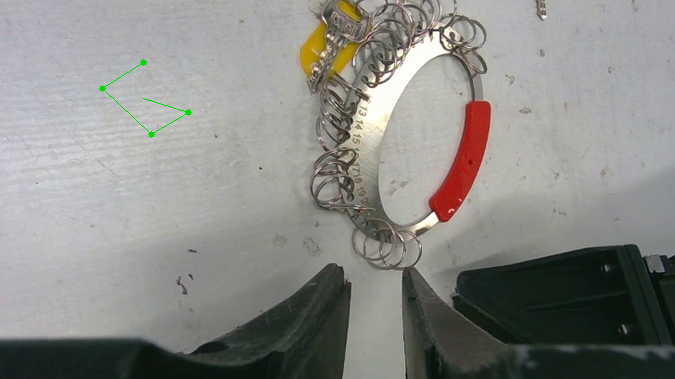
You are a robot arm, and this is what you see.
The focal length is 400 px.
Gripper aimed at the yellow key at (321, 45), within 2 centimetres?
No
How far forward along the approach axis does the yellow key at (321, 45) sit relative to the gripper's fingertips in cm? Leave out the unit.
11.9
